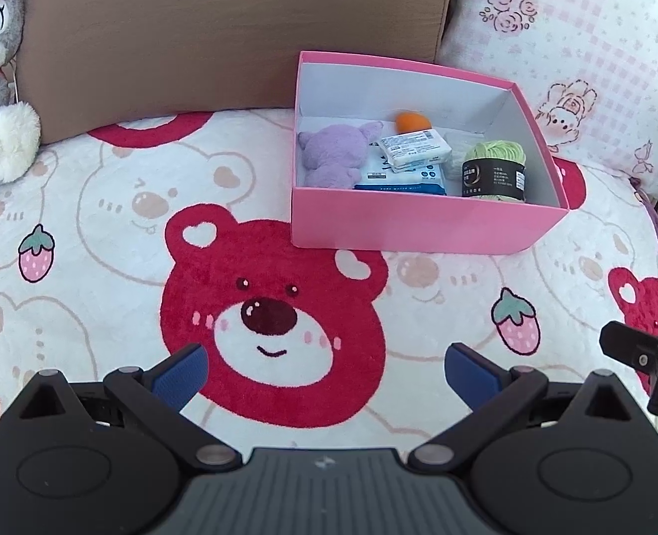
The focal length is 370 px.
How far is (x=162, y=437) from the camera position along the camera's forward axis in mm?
65

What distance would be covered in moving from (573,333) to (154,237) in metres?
0.507

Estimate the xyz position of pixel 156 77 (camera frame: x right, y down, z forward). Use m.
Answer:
(-0.219, -0.241, 0.391)

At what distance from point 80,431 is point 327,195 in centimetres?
26.6

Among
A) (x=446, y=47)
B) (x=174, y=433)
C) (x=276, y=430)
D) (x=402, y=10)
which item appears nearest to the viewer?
(x=174, y=433)

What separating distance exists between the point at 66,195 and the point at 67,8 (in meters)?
0.263

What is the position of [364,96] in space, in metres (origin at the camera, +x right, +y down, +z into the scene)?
(0.046, -0.218, 0.441)

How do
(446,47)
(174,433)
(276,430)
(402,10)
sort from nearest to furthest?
(174,433) → (276,430) → (402,10) → (446,47)

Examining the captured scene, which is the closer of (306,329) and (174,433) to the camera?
(174,433)

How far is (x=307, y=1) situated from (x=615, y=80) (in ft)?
1.475

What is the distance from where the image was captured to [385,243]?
1.268 feet

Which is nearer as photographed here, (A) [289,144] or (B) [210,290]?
(B) [210,290]

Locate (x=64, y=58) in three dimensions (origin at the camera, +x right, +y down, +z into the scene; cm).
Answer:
(-35.2, -27.7, 34.0)

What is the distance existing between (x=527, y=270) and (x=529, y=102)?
235 mm

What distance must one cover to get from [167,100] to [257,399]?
1.267 feet

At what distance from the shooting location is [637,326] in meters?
0.381

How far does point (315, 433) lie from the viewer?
0.315 meters

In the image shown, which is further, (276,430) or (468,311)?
(468,311)

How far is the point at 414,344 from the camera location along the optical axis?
36.4cm

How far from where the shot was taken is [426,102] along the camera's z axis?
17.60 inches

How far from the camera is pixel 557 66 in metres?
0.376

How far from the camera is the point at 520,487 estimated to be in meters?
0.048

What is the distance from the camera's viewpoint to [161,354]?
0.327 meters
